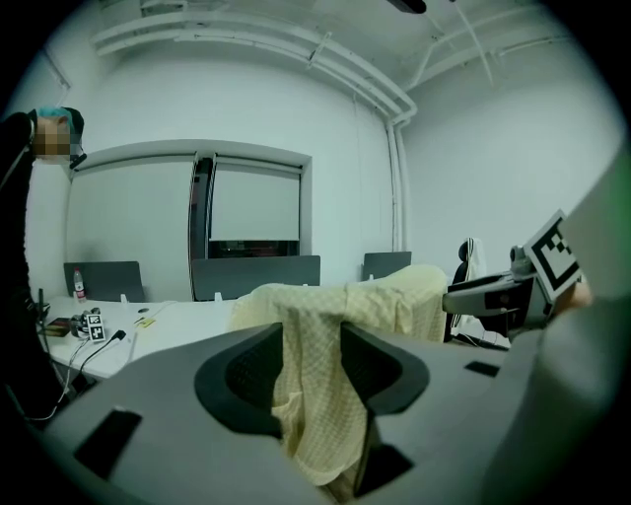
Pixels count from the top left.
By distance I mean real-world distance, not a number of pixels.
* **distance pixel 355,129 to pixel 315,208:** 103.6 cm.
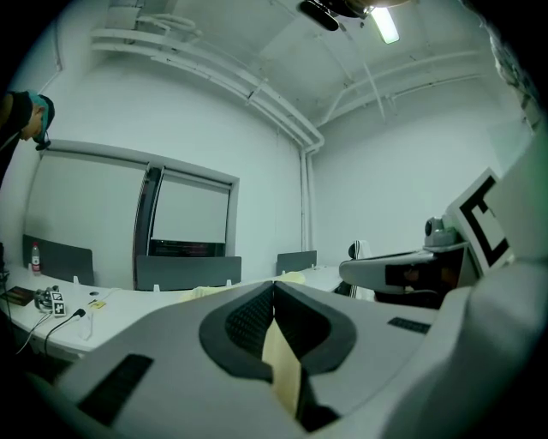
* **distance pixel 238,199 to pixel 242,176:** 26.3 cm.
